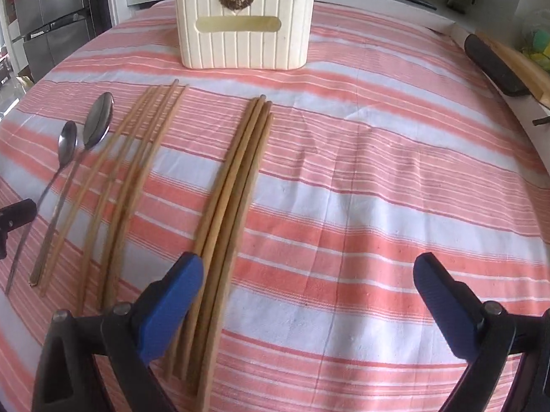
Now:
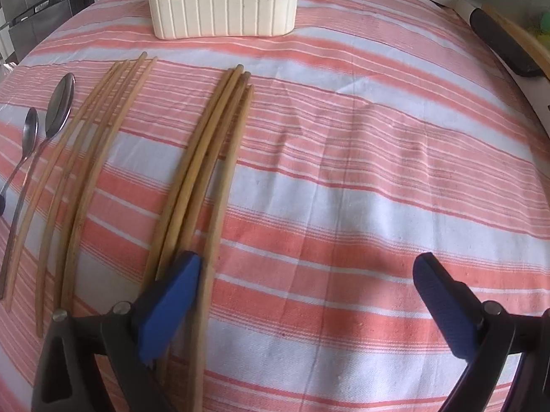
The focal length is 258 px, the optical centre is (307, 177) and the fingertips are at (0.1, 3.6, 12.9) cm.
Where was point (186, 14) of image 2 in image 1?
[213, 47]
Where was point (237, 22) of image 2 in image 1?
[258, 57]
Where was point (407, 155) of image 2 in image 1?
[402, 169]
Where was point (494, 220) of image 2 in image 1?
[478, 220]
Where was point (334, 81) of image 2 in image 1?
[342, 109]
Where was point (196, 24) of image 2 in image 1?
[221, 56]
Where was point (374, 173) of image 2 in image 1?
[375, 182]
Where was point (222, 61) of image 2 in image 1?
[247, 91]
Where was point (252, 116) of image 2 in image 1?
[276, 137]
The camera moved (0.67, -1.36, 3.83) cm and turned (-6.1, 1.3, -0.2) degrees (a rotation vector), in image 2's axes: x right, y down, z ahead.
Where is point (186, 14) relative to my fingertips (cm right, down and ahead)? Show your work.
In image 1: (213, 47)
Lens distortion: too large to triangulate
Depth by eye: about 19.8 cm
Right of the camera: about -12.1 cm
Down from the camera: about -16.3 cm
Offset = (right, down, depth) - fingertips = (-12.1, -16.3, 19.8) - (0.1, 3.6, 12.9) = (-12.2, -19.9, 6.9) cm
Between the fingers? no
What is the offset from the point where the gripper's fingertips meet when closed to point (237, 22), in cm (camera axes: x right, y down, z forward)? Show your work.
In image 1: (258, 57)
Lens distortion: too large to triangulate
Depth by eye: about 21.4 cm
Right of the camera: about -6.9 cm
Down from the camera: about -15.3 cm
Offset = (right, down, depth) - fingertips = (-6.9, -15.3, 21.4) - (0.1, 3.6, 12.9) = (-7.0, -18.9, 8.5) cm
Between the fingers? no
